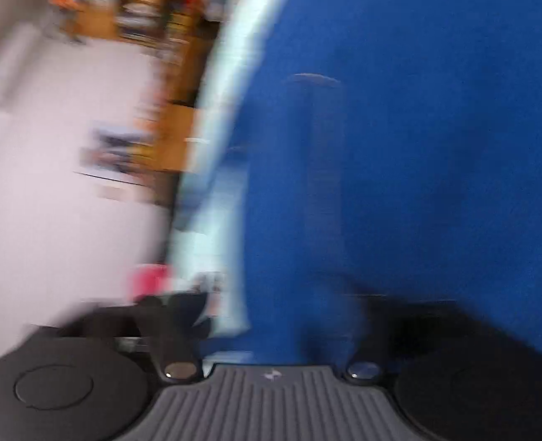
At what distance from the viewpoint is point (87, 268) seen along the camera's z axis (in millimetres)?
1828

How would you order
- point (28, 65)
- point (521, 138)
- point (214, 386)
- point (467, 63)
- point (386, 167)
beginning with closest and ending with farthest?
point (214, 386), point (521, 138), point (467, 63), point (386, 167), point (28, 65)

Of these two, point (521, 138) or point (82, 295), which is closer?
point (521, 138)

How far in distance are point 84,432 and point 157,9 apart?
2.668 m

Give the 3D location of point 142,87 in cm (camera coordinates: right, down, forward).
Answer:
(-104.7, -106.2, 221.7)

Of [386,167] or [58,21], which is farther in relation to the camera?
[58,21]

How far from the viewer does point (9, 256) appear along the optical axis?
5.309ft

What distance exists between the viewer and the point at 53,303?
5.541 ft

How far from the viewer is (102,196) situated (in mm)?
1942

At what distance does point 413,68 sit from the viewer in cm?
13.5

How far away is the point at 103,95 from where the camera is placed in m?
2.074

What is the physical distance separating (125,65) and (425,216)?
109.68 inches

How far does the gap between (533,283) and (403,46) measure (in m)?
0.138

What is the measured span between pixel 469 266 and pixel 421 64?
0.331 feet

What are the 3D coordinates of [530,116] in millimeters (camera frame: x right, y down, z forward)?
(86, -33, 73)

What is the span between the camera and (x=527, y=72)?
72 millimetres

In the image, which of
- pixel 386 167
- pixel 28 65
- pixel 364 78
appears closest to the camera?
pixel 386 167

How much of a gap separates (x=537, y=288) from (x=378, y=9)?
19.5 cm

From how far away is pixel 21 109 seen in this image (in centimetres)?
177.5

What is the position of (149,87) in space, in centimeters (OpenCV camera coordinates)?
(-99.2, -106.9, 223.9)

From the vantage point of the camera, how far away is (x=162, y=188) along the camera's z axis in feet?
5.411

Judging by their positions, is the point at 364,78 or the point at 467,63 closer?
the point at 467,63

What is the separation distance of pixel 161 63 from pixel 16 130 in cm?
134.2
